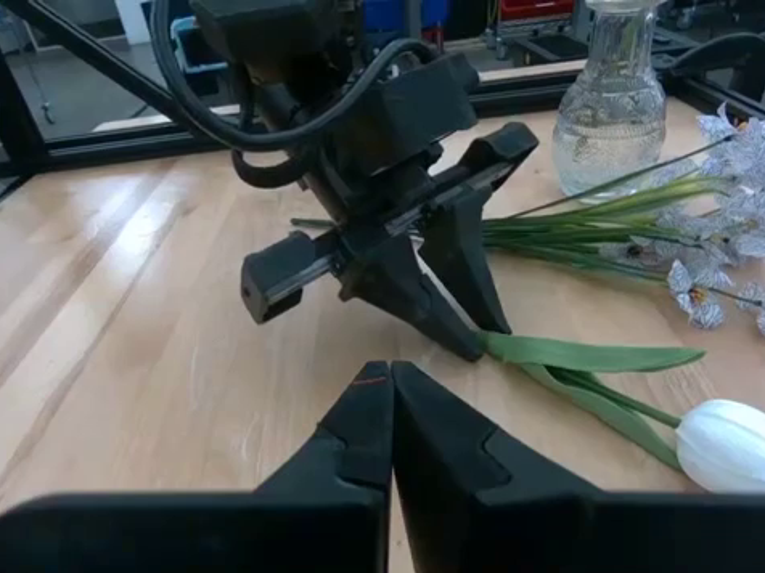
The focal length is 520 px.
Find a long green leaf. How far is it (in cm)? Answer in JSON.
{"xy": [518, 350], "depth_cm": 25.1}
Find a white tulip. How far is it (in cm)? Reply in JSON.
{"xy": [746, 455], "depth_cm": 17.6}
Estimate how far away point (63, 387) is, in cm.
29.5
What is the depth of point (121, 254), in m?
0.421
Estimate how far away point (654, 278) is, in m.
0.292
